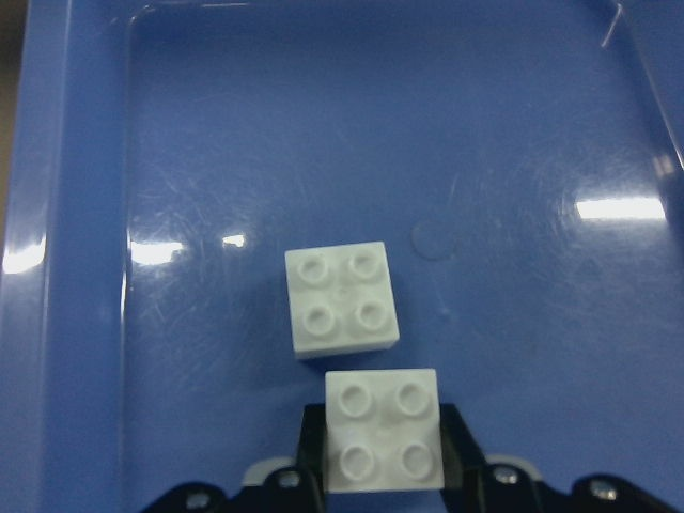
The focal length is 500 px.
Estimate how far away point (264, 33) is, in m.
0.210
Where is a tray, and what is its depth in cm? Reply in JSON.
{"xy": [75, 214], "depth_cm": 15.7}
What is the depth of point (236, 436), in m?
0.157
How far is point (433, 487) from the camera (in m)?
0.136
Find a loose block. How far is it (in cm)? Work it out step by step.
Pixel: (342, 298)
Edge pixels: (290, 305), (393, 293)
Span in the image = sqrt((393 - 290)^2 + (305 - 293)^2) = 104 px
Real span ≈ 3.3 cm
Depth = focal length * real span / span in the image = 500 * 3.3 / 104 = 15.9 cm
